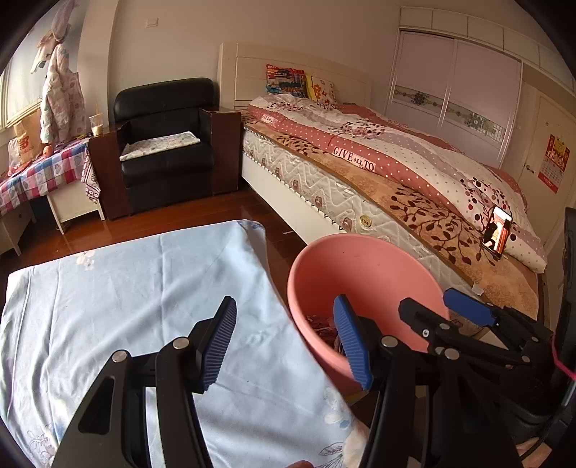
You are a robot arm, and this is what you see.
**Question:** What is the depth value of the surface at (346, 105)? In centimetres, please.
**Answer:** 175.6 centimetres

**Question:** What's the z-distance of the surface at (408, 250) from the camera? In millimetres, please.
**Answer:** 534 millimetres

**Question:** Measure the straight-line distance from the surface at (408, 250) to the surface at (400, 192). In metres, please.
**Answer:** 0.164 metres

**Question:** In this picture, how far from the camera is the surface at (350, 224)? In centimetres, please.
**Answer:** 70.9 centimetres

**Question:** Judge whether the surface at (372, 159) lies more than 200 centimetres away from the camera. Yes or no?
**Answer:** no

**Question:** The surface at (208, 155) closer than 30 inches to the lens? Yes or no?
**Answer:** no

